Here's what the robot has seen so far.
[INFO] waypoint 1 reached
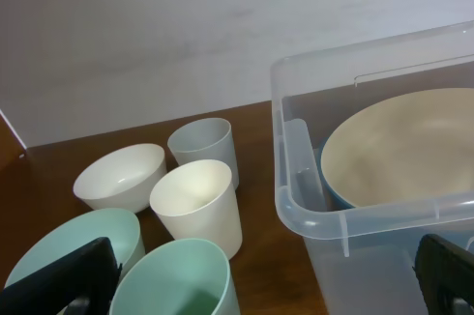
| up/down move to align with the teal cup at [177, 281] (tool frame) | 127mm down |
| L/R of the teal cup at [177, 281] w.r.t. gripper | left |
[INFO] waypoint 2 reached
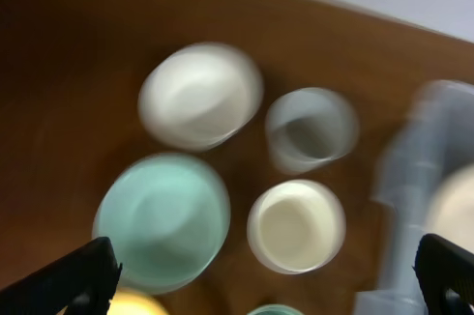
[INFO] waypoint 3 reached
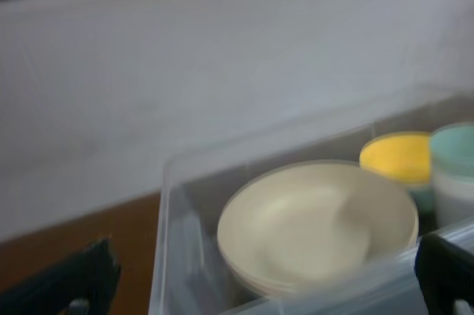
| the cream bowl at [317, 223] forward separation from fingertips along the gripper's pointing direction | 228mm |
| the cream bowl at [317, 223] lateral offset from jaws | 58mm right |
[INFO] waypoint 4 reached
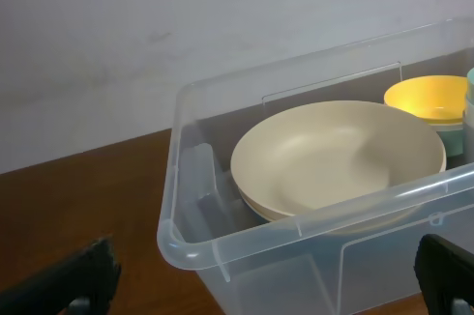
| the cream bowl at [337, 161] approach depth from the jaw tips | 249mm |
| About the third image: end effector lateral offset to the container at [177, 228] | 84mm left |
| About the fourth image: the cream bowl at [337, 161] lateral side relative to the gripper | right |
